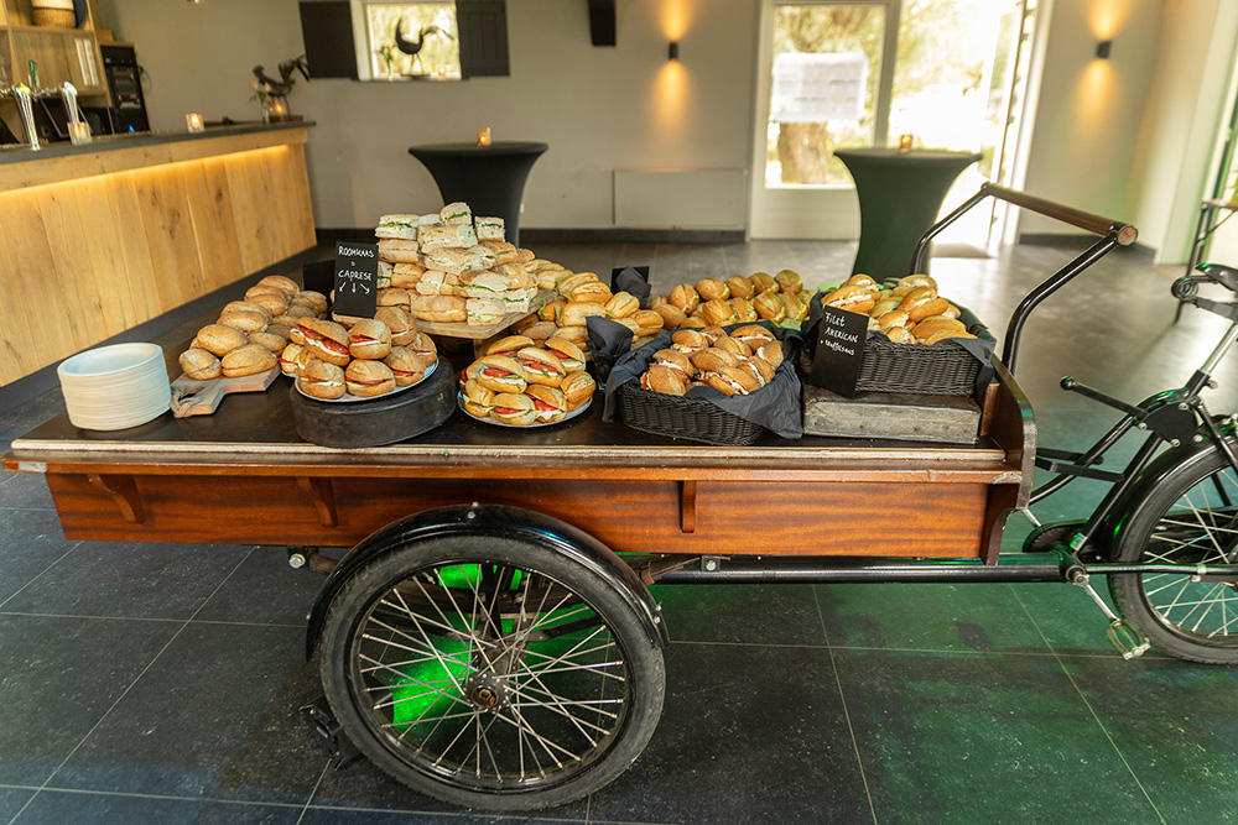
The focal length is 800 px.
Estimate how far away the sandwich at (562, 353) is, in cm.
176.5
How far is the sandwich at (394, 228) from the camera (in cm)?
202.5
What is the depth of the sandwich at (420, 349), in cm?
171.2
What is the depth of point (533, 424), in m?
1.69
